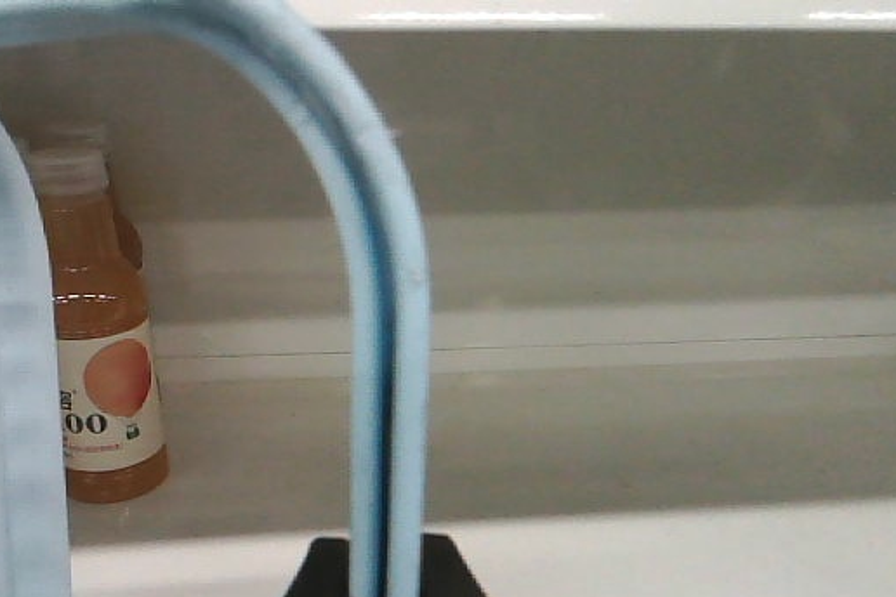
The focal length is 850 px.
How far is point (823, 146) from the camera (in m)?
0.626
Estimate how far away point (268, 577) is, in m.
0.459
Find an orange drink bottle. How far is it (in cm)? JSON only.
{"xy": [92, 339], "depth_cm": 50.5}
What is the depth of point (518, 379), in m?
0.646
